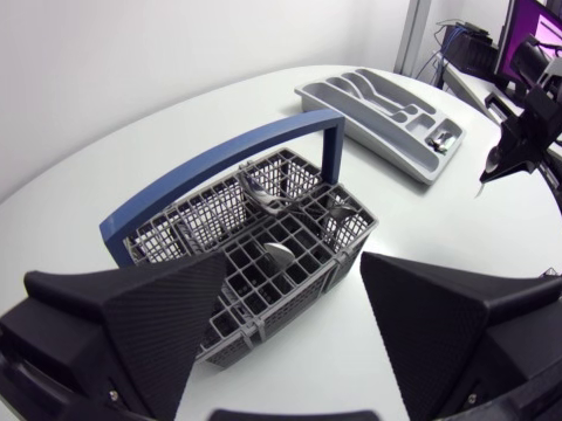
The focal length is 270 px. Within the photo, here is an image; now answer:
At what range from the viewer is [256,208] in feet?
0.828

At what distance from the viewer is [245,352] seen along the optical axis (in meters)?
0.258

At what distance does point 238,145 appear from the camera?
6.52 inches

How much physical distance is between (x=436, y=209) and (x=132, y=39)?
28.53 inches

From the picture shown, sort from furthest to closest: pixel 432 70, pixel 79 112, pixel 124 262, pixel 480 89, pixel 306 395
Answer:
pixel 432 70 → pixel 480 89 → pixel 79 112 → pixel 306 395 → pixel 124 262

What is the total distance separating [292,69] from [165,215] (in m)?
0.697

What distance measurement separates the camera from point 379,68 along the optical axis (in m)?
1.097

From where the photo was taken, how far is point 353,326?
0.983 ft

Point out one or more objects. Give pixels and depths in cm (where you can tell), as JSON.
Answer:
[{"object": "basket", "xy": [271, 235], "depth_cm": 23.7}, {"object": "organizer", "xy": [381, 111]}]

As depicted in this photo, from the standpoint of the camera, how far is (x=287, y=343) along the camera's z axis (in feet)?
0.943

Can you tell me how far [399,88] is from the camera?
2.027 feet

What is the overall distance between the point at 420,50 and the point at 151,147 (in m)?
1.509

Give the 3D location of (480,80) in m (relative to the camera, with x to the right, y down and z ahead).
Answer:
(1.002, -0.639, 0.931)

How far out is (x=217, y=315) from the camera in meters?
0.192

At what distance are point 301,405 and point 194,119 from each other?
1.905ft

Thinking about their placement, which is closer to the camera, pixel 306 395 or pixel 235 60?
pixel 306 395

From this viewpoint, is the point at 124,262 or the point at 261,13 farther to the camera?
the point at 261,13

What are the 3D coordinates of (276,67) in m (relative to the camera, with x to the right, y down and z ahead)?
(-0.017, -0.457, 0.761)
